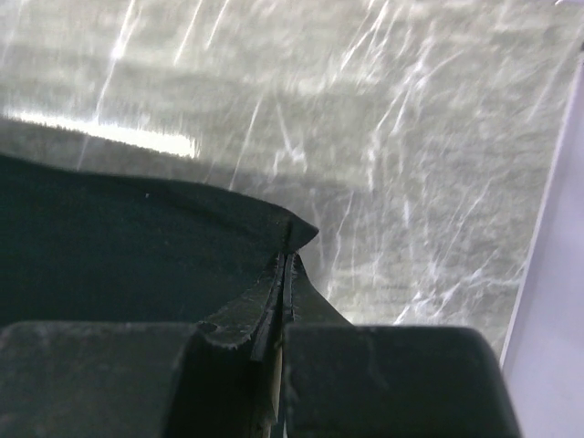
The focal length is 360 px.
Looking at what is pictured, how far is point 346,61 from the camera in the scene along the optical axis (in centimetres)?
27.0

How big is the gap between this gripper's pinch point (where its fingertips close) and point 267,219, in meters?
0.136

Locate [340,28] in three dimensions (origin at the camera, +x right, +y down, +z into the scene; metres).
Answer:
(0.031, -0.141, 0.266)

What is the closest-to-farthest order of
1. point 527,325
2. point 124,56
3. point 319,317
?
point 319,317 → point 124,56 → point 527,325

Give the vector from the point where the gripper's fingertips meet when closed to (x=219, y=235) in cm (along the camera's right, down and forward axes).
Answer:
(-5.7, -0.4, 13.2)

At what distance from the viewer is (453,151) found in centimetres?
28.3

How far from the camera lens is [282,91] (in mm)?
273

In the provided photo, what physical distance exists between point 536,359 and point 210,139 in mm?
335

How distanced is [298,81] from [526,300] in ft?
0.871

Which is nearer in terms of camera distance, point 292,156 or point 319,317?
point 319,317

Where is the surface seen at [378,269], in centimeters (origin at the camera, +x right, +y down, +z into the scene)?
(6.6, 4.4, 29.8)

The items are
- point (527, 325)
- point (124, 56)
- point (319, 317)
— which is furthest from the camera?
point (527, 325)

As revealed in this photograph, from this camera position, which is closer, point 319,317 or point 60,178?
point 319,317

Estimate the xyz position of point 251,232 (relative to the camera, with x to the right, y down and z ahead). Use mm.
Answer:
(-37, 12, 281)

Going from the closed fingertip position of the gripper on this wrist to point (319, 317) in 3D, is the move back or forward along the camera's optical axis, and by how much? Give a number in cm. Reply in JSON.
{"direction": "back", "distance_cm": 6.6}

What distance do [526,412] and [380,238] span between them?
0.211m

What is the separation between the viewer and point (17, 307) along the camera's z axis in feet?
0.914

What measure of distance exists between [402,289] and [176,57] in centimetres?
25.7

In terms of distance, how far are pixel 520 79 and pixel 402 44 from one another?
0.097 meters

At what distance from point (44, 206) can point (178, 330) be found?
1.011ft

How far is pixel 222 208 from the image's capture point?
0.279 metres

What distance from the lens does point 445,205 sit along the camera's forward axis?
291mm

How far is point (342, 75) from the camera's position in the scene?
27.2 cm

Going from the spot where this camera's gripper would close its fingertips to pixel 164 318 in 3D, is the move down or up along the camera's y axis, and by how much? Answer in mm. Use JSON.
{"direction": "down", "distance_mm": 63}

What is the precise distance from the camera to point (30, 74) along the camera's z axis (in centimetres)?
26.6

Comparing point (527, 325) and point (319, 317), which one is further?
point (527, 325)

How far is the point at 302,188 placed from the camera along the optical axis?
0.285m
